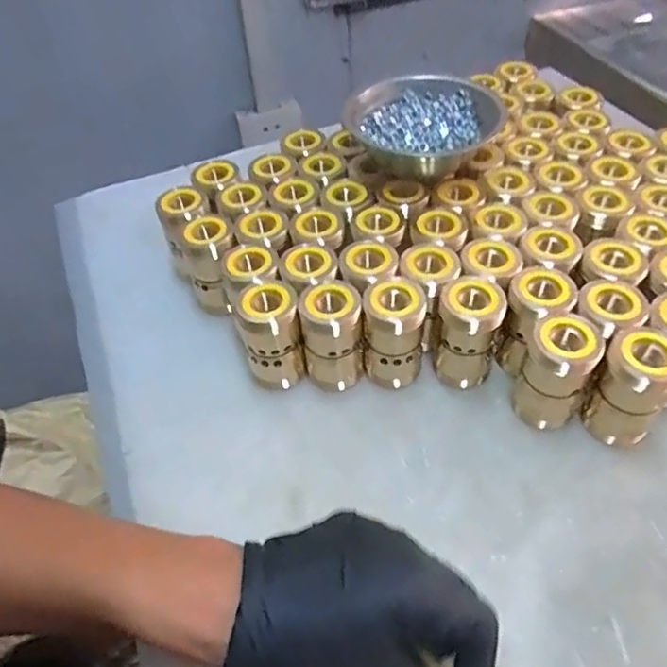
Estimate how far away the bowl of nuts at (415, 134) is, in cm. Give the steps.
Opposite edges: (343, 119), (507, 119)
Real span ≈ 13.5 cm
Span in the image = 507 - 343 = 164 px
Focal length ≈ 570 px
Distance from the camera = focal length · real span / span in the image = 570 · 13.5 / 164 = 46.9 cm
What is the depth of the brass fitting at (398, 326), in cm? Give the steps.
Opposite edges: (395, 277), (395, 389)
Real span ≈ 7.8 cm
Span in the image = 389 - 277 = 112 px
Distance from the camera = focal length · real span / span in the image = 570 · 7.8 / 112 = 39.7 cm
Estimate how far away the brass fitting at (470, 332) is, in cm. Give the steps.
Opposite edges: (479, 276), (452, 387)
Real span ≈ 7.8 cm
Span in the image = √((479 - 452)² + (387 - 276)²) = 114 px
Distance from the camera = focal length · real span / span in the image = 570 · 7.8 / 114 = 39.0 cm
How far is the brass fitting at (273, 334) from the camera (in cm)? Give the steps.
Opposite edges: (262, 282), (274, 387)
Real span ≈ 7.4 cm
Span in the image = √((274 - 262)² + (387 - 282)²) = 106 px
Distance from the camera = focal length · real span / span in the image = 570 · 7.4 / 106 = 39.8 cm
